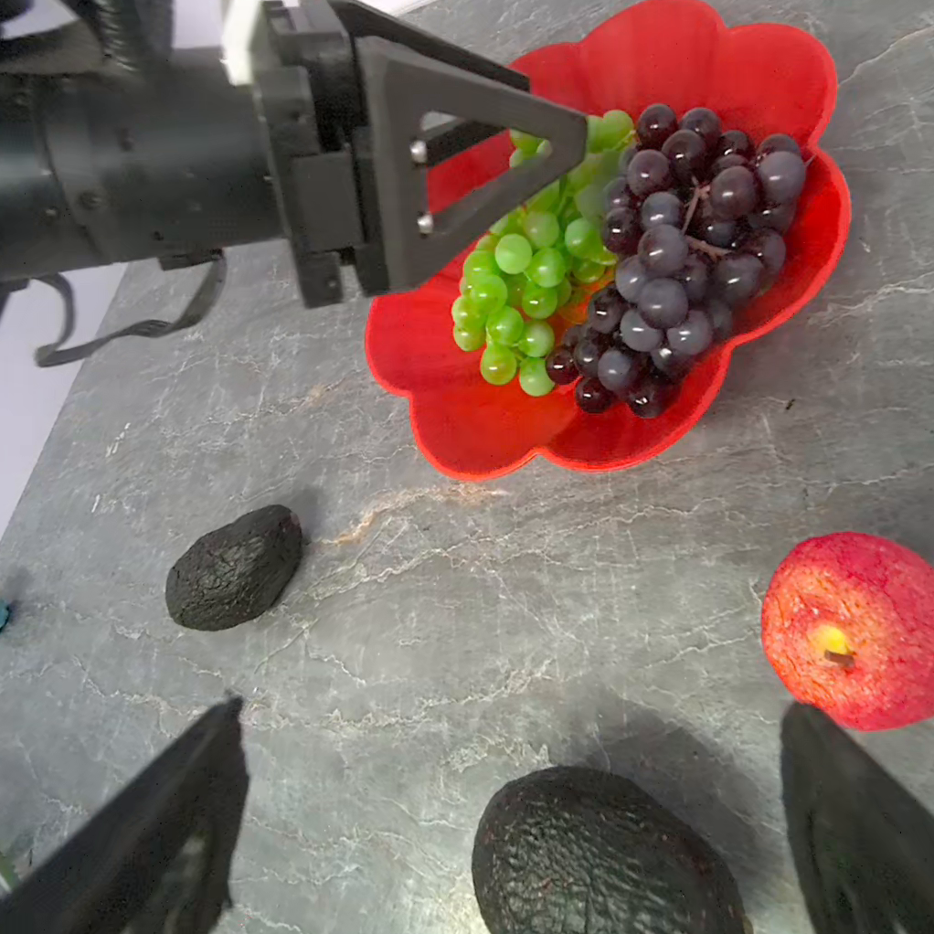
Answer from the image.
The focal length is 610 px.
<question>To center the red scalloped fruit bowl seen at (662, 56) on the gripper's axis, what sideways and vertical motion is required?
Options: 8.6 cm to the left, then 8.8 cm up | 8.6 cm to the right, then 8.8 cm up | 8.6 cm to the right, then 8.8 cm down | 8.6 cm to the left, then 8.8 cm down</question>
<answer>8.6 cm to the right, then 8.8 cm up</answer>
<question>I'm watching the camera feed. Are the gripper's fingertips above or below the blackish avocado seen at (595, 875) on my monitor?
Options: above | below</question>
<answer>above</answer>
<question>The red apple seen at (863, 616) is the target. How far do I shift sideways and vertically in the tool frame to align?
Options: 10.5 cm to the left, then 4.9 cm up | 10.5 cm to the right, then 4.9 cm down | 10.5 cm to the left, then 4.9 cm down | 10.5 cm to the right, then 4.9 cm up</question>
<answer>10.5 cm to the right, then 4.9 cm down</answer>
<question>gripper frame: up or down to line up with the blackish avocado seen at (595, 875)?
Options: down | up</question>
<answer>down</answer>
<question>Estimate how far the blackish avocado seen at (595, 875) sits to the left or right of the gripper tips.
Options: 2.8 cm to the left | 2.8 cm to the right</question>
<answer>2.8 cm to the right</answer>
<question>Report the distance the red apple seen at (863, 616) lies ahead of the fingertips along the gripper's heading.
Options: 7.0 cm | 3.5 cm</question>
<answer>7.0 cm</answer>
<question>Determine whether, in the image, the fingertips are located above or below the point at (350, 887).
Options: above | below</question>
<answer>above</answer>
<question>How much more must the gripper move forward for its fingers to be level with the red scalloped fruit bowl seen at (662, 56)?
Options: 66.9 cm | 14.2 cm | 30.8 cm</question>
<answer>30.8 cm</answer>
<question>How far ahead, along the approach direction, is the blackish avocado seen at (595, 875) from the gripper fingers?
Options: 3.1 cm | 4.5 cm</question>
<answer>4.5 cm</answer>
